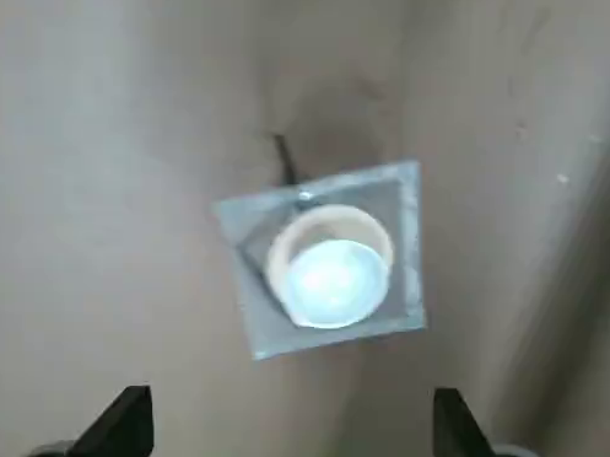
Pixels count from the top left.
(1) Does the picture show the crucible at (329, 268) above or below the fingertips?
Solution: above
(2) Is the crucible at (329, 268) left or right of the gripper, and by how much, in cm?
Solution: right by 1.1
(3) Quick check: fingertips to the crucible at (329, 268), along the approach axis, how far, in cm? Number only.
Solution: 15.5
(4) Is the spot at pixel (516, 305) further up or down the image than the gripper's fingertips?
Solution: up
